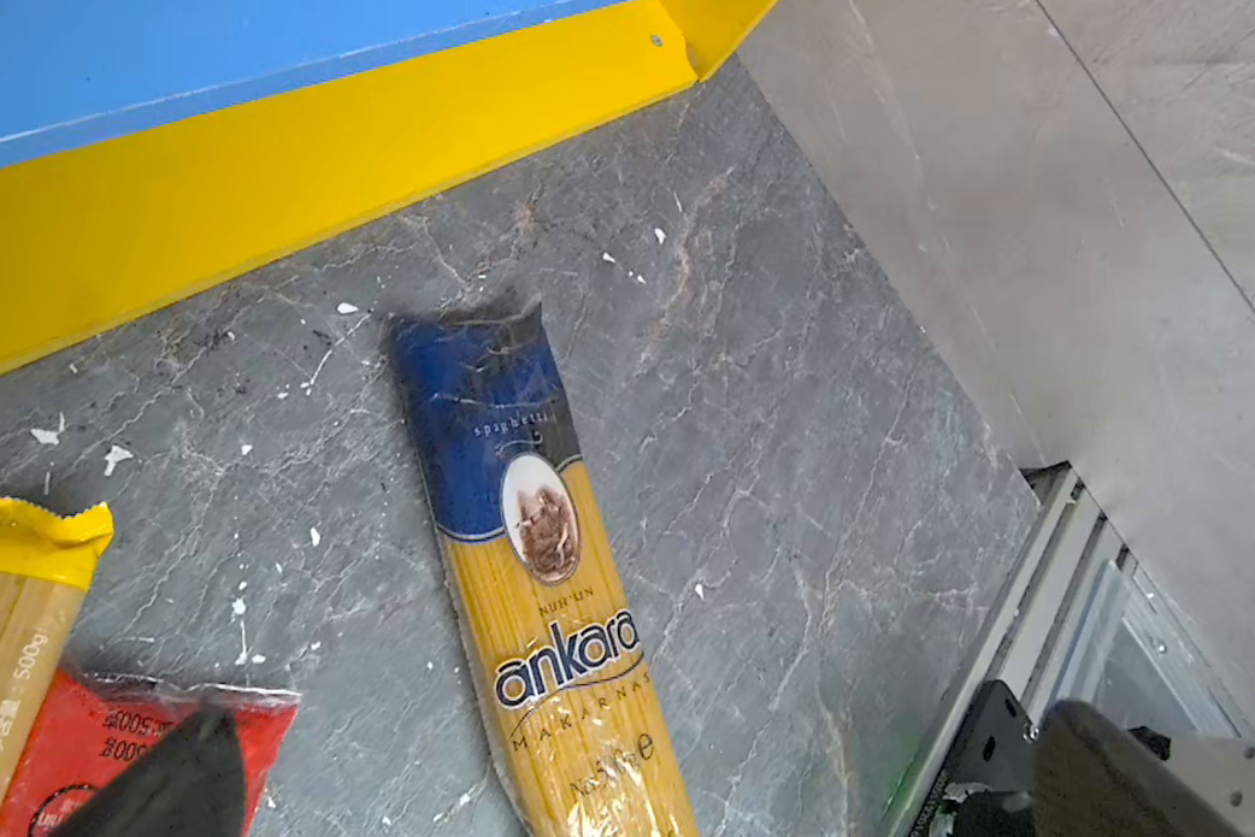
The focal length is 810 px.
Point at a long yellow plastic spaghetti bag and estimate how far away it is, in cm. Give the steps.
Pixel: (585, 760)
Edge pixels: (478, 684), (641, 637)
Apparent size = sqrt((641 - 478)^2 + (684 - 637)^2) = 170 px
True size ≈ 7.5 cm
Depth = focal length * true size / apparent size = 810 * 7.5 / 170 = 35.7 cm
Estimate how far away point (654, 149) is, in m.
0.555
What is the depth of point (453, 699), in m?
0.347
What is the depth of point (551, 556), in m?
0.364
